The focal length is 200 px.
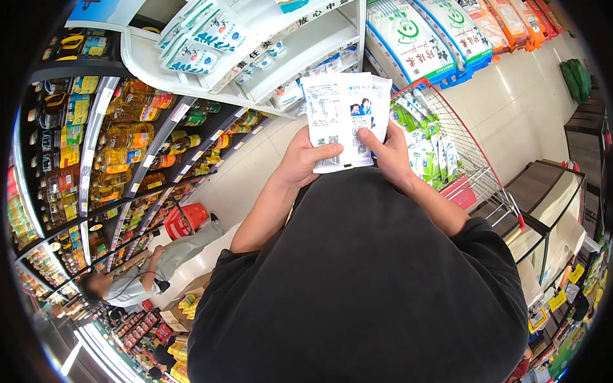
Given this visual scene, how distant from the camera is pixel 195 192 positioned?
6.086 feet

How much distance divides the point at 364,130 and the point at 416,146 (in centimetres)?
71.3

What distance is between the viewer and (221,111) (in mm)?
1022

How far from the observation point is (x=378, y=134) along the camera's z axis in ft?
1.054

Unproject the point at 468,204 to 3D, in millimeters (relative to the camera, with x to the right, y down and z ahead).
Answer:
(790, 60, 732)

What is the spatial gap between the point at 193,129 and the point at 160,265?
1.002 m

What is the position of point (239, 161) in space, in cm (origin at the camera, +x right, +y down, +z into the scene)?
(-59.6, -27.1, 169.9)

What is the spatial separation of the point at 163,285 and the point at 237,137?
4.436ft

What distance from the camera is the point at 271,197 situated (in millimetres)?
359

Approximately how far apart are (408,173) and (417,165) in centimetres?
62.2

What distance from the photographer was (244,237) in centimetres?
38.1

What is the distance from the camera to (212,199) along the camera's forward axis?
1.888 metres

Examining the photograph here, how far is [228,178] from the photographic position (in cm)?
179.0

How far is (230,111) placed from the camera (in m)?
1.007

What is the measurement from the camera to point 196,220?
5.883ft

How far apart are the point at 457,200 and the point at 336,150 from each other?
78.0 cm

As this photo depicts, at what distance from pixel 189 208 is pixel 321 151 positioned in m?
1.947

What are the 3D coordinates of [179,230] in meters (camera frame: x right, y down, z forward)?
(-1.382, 0.417, 1.825)
